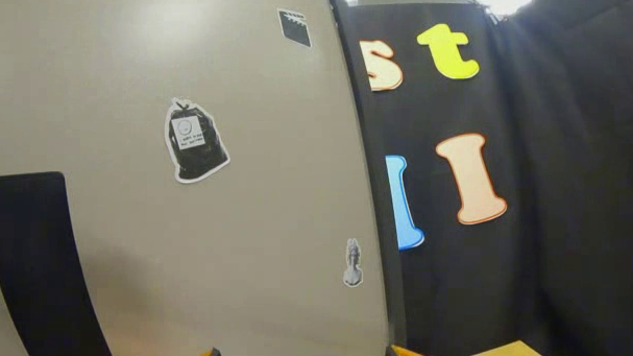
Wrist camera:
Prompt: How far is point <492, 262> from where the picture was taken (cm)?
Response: 85.1 cm

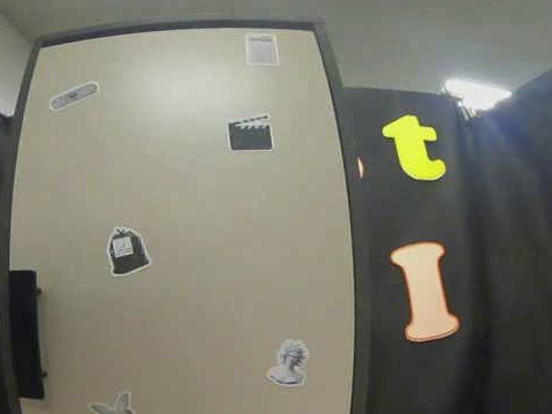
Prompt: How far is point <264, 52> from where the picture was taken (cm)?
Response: 37.9 cm

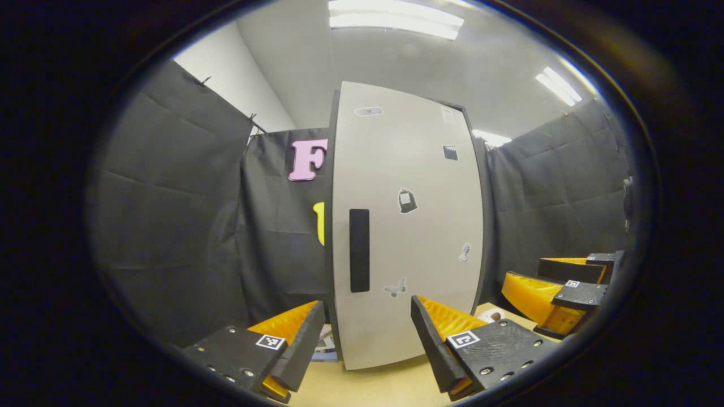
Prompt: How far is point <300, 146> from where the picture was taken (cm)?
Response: 120.6 cm

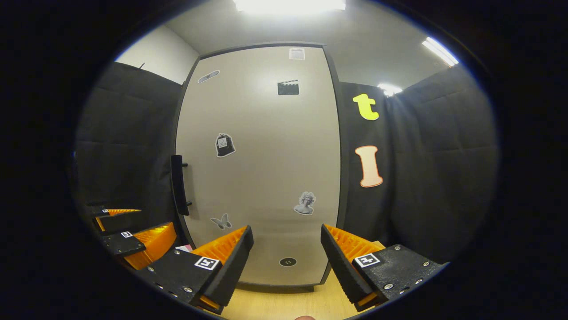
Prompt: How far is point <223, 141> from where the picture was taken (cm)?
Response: 27.2 cm

